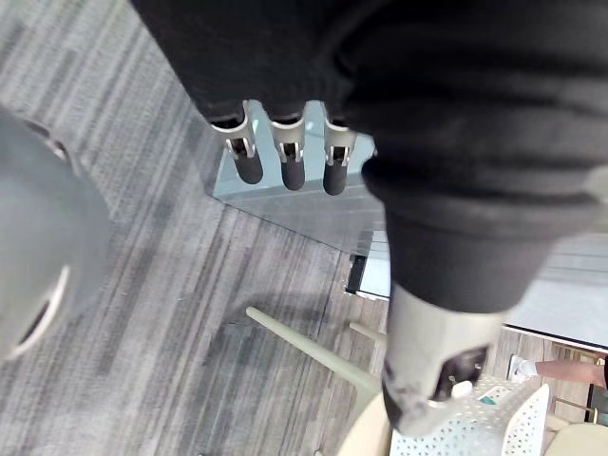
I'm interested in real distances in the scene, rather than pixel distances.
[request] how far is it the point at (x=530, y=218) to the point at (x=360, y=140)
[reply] Around 317mm.
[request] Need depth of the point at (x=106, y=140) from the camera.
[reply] Around 511mm.
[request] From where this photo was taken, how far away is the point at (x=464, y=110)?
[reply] Around 44mm.
